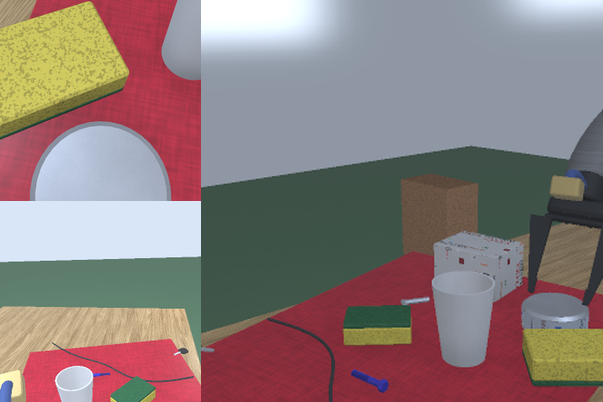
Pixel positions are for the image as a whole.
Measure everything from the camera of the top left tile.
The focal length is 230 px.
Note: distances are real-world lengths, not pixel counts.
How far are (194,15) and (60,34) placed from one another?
94 mm

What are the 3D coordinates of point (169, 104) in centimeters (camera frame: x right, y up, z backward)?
(5.9, -0.3, -19.2)

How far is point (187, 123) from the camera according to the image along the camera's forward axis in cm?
18.7

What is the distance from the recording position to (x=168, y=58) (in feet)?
0.634

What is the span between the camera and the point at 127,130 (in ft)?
0.486

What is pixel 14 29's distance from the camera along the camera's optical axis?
17.0cm

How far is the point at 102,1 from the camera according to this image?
8.84 inches

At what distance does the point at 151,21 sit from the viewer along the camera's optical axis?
0.220m

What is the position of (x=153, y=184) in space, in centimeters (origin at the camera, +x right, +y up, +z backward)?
(3.2, -5.0, -13.7)

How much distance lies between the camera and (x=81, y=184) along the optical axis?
13.4 centimetres

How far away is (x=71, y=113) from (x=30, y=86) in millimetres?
43

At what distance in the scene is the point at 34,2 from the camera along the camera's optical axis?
22.1 centimetres
